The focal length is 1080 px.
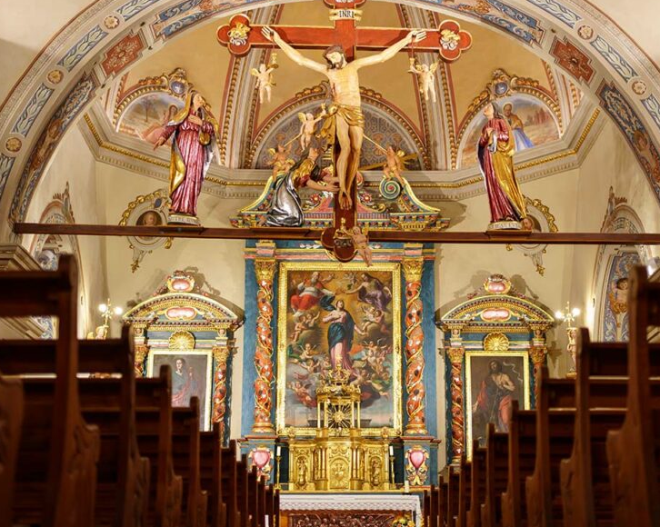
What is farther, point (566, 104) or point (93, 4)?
point (566, 104)

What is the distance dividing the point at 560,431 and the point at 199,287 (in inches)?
471

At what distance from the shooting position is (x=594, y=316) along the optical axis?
15.6 meters

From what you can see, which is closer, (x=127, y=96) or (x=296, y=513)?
(x=296, y=513)

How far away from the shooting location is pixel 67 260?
3236mm

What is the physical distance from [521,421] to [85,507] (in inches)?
114

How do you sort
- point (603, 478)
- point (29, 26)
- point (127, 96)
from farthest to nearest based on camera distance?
point (127, 96), point (29, 26), point (603, 478)

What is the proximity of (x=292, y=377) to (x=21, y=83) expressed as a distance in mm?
7040

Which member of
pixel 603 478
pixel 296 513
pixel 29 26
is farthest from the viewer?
pixel 296 513

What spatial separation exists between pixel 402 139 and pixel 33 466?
597 inches

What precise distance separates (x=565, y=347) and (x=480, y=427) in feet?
5.98

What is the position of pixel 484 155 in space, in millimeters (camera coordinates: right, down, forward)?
(1820, -1272, 12741)

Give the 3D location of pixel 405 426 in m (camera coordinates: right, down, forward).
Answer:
(1.14, 2.45, 16.17)

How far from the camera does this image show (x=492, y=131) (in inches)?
500

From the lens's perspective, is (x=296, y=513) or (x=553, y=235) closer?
(x=553, y=235)

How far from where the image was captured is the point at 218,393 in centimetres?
1630

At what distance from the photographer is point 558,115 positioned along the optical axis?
17.0 metres

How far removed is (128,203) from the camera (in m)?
16.9

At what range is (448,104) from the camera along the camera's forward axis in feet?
59.3

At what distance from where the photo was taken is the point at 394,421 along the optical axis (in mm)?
16251

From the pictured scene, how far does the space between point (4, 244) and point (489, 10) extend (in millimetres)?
5828

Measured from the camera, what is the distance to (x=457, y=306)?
1657 centimetres

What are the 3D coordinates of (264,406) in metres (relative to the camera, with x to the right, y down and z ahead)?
(-0.99, 2.14, 16.15)
